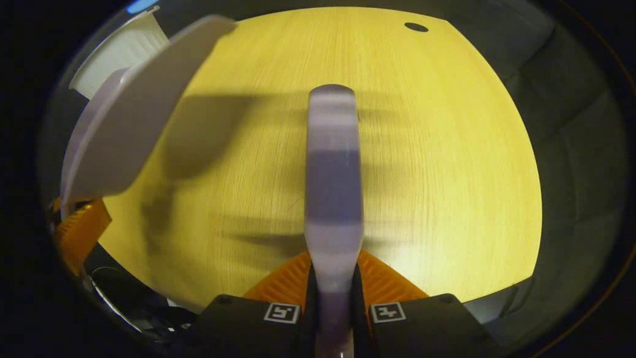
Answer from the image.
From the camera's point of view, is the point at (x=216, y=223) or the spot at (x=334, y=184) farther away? point at (x=216, y=223)
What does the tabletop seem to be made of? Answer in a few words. Wood or wood-look laminate
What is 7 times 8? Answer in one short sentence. Seven times eight is 56.
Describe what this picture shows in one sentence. A gripper with orange fingers holds a pale, smooth, elongated object over a yellowish wood-grain table, with another pale object and an orange piece at the left.
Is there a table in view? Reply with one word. Yes
